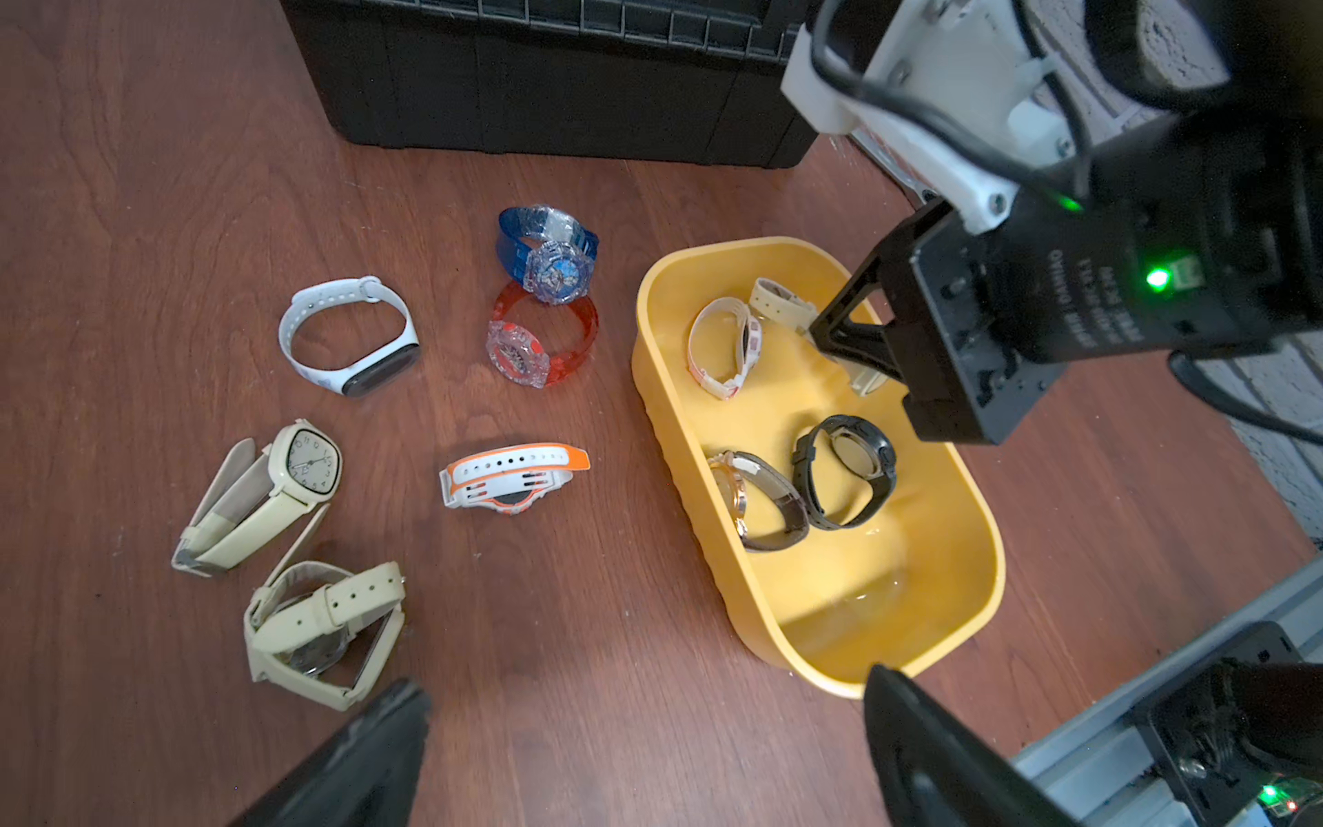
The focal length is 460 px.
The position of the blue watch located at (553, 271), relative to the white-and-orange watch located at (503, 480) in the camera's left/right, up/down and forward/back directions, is 1.6 centimeters right, 11.2 centimeters up and 4.3 centimeters forward.
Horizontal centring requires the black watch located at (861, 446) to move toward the left.
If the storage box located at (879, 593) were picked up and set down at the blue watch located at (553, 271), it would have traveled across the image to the left.
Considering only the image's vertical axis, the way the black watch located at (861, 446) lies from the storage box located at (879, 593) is up.
